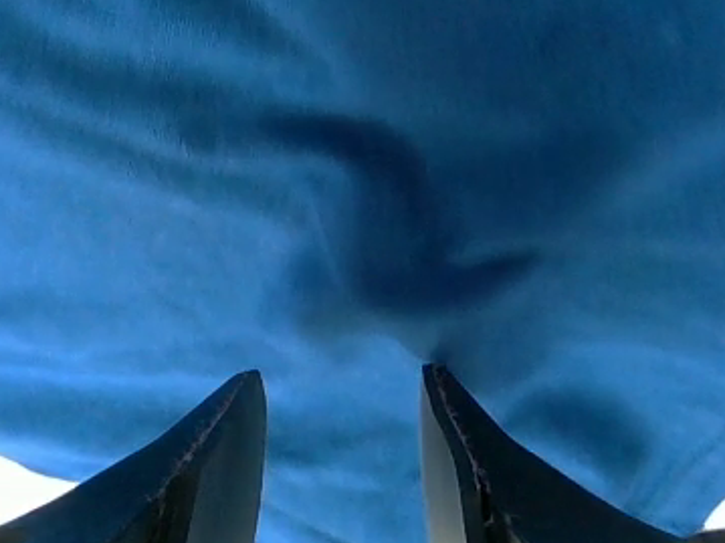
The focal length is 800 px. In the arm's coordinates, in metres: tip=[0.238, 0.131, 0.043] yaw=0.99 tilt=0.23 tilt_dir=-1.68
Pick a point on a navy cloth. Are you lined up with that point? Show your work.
Navy cloth: pixel (588, 97)
Where the gripper would land: (357, 317)
Error right in the image ≈ 0.033 m
Error up in the image ≈ 0.060 m
Image right, in the arm's axes = (cos(yaw), sin(yaw)) = (cos(0.99), sin(0.99)) = (0.549, 0.836)
Image up, in the arm's axes = (-sin(yaw), cos(yaw)) = (-0.836, 0.549)
Move = error right * image right + error up * image up = 0.033 * (0.549, 0.836) + 0.060 * (-0.836, 0.549) = (-0.032, 0.061) m
Goal = tip + move = (0.238, 0.131) + (-0.032, 0.061) = (0.206, 0.192) m
Length of the move = sqrt((-0.032)^2 + 0.061^2) = 0.069 m
Lined up (within 0.02 m)? 0.069 >= 0.02, so no
